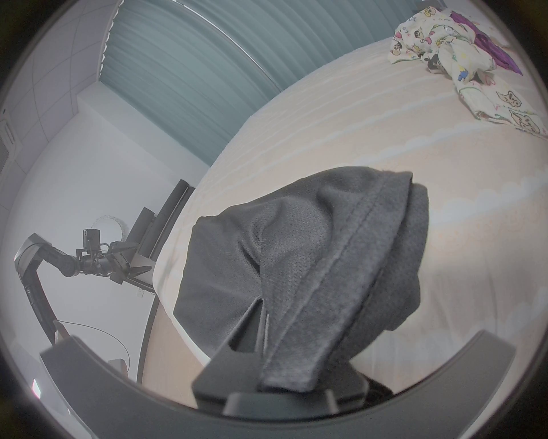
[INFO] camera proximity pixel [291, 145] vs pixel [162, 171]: Pixel [291, 145]
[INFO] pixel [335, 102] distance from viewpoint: 23.4 centimetres
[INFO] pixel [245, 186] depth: 28.4 centimetres
